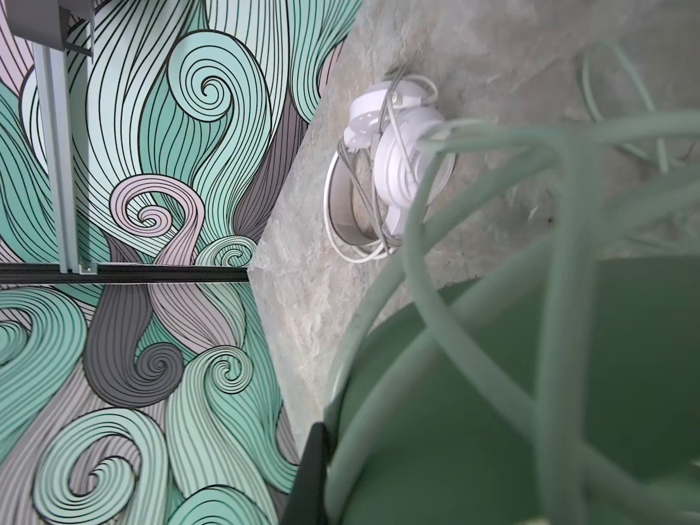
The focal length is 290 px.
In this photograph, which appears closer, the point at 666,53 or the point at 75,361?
the point at 666,53

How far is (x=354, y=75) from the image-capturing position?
1.604ft

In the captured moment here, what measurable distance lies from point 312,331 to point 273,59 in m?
0.461

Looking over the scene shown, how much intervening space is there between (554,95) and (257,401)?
2.338 feet

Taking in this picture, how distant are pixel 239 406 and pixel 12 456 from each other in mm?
359

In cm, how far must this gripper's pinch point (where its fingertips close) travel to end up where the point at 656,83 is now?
31.7

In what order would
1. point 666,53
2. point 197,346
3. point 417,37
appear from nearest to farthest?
1. point 666,53
2. point 417,37
3. point 197,346

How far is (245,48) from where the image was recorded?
0.481 m

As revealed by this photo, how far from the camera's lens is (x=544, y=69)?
0.284m

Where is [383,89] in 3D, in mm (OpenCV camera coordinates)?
(33, -166, 310)

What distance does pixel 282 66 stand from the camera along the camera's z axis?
0.522m

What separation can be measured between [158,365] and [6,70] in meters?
0.509

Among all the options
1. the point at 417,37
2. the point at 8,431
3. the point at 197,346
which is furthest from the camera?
the point at 197,346

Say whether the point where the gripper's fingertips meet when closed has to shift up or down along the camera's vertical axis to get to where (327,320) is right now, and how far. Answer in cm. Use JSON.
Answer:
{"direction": "down", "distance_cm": 4.5}

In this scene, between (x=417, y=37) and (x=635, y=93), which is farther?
(x=417, y=37)

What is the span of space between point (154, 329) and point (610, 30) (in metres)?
0.827

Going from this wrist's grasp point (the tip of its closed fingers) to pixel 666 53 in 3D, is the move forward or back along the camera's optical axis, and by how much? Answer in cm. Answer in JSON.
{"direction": "forward", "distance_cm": 13.6}

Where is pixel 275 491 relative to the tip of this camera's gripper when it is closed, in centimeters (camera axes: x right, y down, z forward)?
(-14.6, 38.3, 48.6)

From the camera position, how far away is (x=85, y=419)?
19.34 inches

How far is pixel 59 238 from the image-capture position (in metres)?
0.538

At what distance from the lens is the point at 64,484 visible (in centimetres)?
43.0

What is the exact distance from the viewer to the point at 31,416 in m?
0.457

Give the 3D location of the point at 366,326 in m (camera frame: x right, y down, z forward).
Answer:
(0.004, 0.017, 0.081)

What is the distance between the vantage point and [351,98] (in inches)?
19.50

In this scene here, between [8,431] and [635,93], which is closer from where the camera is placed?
[635,93]

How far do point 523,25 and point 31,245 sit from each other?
0.851 meters

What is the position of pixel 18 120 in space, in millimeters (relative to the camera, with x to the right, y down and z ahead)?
(-492, -197, 409)
